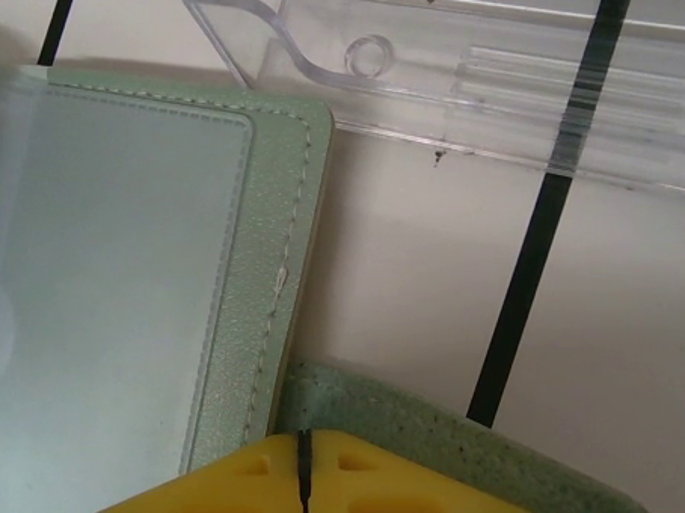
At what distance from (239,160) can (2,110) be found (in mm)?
50

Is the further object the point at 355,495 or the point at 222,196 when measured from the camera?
the point at 222,196

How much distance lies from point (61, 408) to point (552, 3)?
10.4 centimetres

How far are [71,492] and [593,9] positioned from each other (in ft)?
0.37

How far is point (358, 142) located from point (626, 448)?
0.06 meters

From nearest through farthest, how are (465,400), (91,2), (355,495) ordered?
1. (355,495)
2. (465,400)
3. (91,2)

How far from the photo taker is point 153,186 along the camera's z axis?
0.10 m

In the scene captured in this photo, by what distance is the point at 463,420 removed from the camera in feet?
0.29

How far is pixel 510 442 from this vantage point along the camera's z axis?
8.8 centimetres

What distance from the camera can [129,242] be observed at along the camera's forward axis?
0.10 meters

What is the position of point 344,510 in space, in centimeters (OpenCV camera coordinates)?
(0.0, 2.9, 6.8)

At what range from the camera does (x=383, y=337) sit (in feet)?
0.31

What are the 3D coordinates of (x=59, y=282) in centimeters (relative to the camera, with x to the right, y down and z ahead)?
(-5.0, 0.5, 10.1)

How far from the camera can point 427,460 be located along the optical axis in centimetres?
8.9

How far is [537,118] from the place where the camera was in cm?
9.2

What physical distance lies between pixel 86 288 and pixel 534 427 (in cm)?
7.5

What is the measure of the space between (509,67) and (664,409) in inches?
2.13

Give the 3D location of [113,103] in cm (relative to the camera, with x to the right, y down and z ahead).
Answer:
(-4.1, -2.7, 10.2)

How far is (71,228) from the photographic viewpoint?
102 mm

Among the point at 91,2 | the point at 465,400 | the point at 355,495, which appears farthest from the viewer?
the point at 91,2

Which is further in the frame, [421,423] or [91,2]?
[91,2]

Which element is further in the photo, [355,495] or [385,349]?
[385,349]

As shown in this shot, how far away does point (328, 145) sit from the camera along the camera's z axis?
0.09 metres
